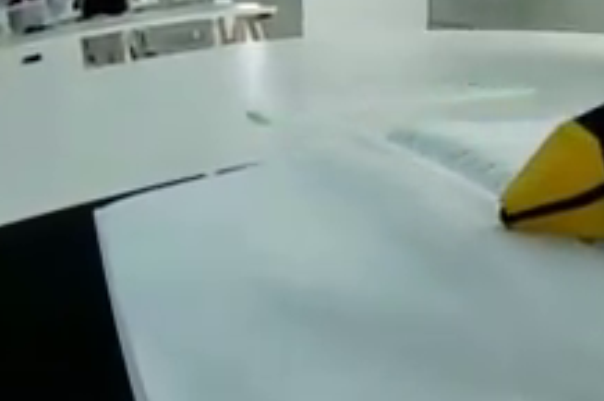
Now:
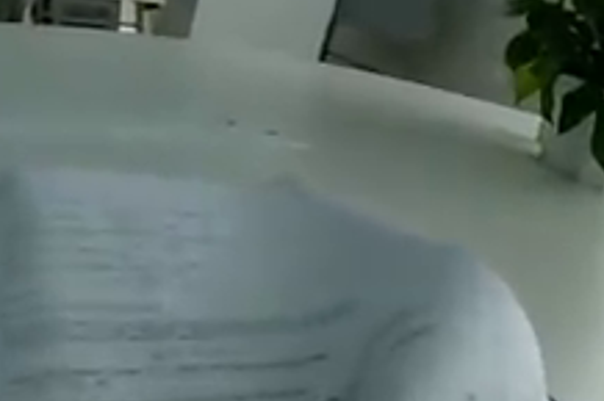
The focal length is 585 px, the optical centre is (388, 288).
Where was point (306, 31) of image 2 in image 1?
[411, 5]
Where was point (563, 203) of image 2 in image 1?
out of view
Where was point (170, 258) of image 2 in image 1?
hidden
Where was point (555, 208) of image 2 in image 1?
out of view
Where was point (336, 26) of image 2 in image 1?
out of view
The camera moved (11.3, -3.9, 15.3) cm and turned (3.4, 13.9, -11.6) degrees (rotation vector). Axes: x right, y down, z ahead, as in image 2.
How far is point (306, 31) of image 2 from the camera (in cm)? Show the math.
Same point in image 1: (411, 5)
Lens distortion: too large to triangulate
Estimated depth ~ 276.6 cm
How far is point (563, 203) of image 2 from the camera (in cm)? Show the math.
Same point in image 1: out of view, so can't triangulate
Estimated depth ~ 58.0 cm
